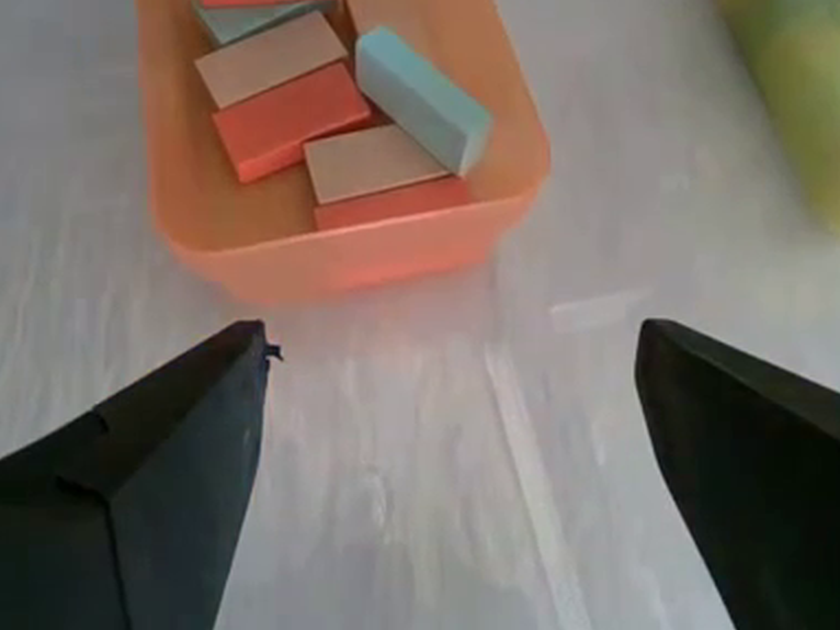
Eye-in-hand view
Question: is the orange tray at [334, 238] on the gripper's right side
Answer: No

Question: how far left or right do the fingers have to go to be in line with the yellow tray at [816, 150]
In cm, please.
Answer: 16.9 cm to the right

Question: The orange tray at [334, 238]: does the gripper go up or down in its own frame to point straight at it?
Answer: Down

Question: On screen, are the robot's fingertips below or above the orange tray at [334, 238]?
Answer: Below

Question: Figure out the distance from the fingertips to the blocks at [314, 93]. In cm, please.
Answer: 20.5 cm

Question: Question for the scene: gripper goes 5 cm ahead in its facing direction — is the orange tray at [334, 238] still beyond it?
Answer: Yes

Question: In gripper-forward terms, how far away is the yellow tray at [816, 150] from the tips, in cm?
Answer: 18.8 cm

